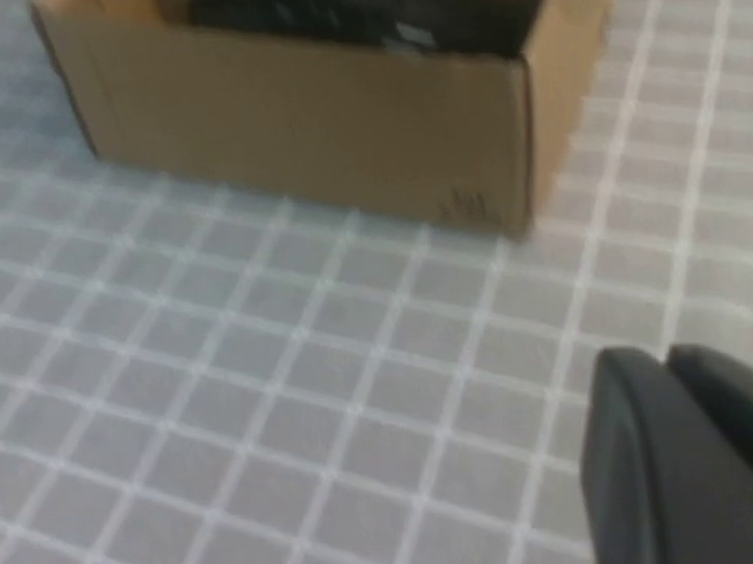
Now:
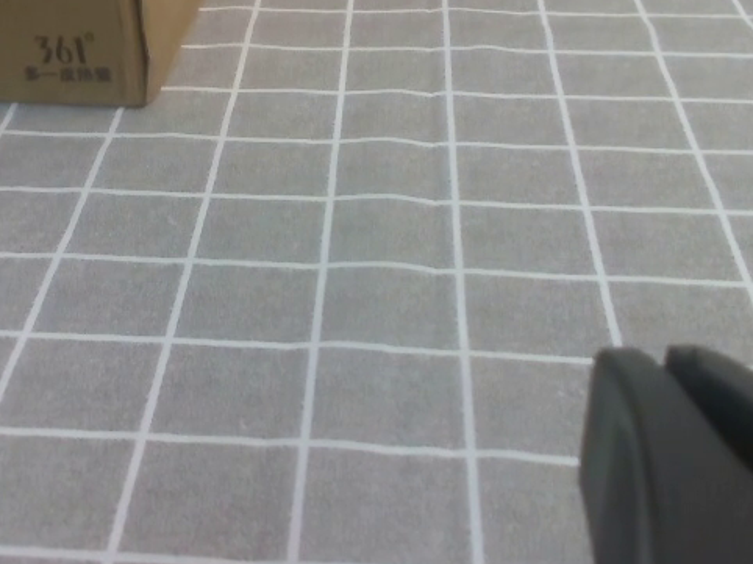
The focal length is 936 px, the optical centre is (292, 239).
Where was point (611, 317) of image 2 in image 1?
out of view
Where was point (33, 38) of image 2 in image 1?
[449, 190]
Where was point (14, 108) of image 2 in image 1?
[426, 229]
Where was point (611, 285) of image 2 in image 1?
out of view
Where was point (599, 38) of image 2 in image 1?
out of view
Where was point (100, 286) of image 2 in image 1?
[485, 396]
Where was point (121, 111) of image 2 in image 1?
[503, 242]
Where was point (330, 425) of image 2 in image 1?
hidden
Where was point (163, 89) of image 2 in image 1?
[536, 225]
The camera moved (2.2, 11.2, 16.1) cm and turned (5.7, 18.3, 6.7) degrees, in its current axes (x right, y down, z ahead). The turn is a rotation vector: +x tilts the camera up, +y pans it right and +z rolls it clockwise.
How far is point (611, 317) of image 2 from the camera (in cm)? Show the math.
Same point in image 1: out of view, so can't triangulate
Depth by eye: about 31.4 cm
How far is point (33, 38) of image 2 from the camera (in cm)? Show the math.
Same point in image 1: (449, 190)
Lens distortion: small
Without the rotation = (449, 190) rotated by (-5.7, -18.3, -6.7) degrees = (147, 283)
Disparity in y = 283 - 38 = 245 px
Pixels from centre = 283 - 239 = 44 px
Depth = (focal length * move down - pixels from centre * move ahead) / disparity = (936 * 11.2 - 44 * 16.1) / 245 = (10483.2 - 708.4) / 245 = 9774.8 / 245 = 39.9 cm
